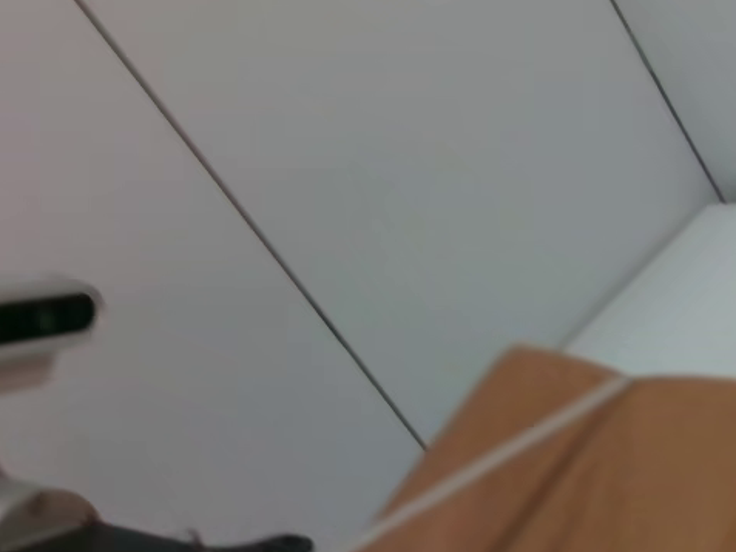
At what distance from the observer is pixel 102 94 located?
749 millimetres

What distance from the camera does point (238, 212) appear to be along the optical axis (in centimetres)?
80.9

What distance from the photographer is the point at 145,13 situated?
2.481 ft

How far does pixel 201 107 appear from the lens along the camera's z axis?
2.574 ft

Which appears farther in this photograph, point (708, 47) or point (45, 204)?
point (708, 47)

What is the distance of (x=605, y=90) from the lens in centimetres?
93.4

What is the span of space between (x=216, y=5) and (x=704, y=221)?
539 millimetres

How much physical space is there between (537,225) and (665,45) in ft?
0.68

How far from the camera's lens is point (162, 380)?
0.80 metres

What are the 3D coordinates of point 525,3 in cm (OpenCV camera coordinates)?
(14.6, -25.3, 88.7)

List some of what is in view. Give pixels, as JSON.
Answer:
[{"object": "box", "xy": [645, 520]}]

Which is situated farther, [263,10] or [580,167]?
[580,167]

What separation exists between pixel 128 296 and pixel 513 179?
1.252 ft

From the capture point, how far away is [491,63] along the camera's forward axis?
0.88m

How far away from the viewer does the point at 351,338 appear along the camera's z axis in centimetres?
87.1

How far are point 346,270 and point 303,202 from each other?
0.08 m

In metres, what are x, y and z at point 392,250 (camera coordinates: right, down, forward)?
(0.023, -0.024, 0.873)
